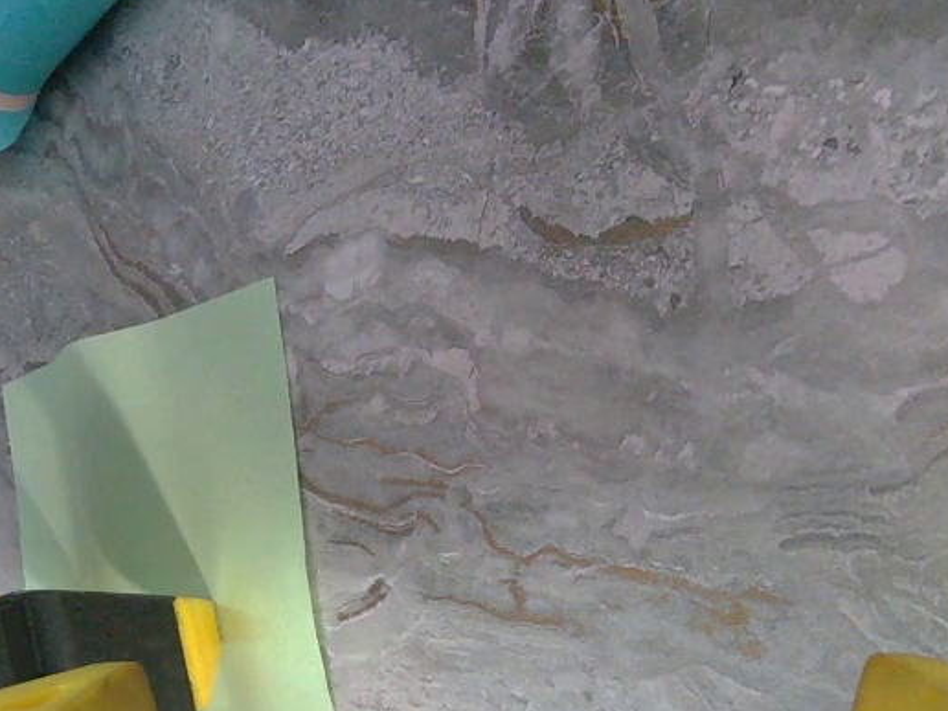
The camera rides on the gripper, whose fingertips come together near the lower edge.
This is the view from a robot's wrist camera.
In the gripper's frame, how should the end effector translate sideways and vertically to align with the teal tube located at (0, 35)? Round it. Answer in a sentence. To line the gripper up with the teal tube located at (0, 35) in its own frame, it should move 17 cm to the left and 9 cm up.
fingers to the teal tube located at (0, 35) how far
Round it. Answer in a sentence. The straight-line distance between the gripper tips and the teal tube located at (0, 35) is 28 cm.
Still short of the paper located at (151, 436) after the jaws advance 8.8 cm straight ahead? yes
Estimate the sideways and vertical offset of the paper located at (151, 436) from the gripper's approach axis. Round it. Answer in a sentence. In the gripper's frame, pointing the fingers straight at the paper located at (151, 436) calls for a shift of 12 cm to the left and 4 cm down.
